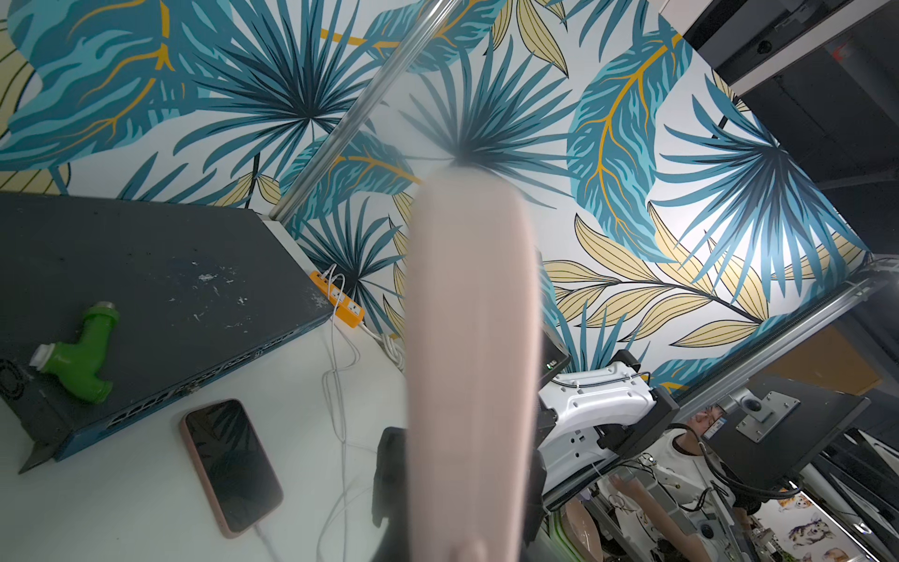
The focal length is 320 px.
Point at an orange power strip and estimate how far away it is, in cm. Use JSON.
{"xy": [351, 313], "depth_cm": 77.1}
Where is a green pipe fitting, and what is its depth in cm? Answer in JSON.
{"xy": [79, 354], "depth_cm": 29.9}
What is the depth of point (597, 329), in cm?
75.9
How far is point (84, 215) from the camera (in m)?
0.412
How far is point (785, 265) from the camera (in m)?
0.665
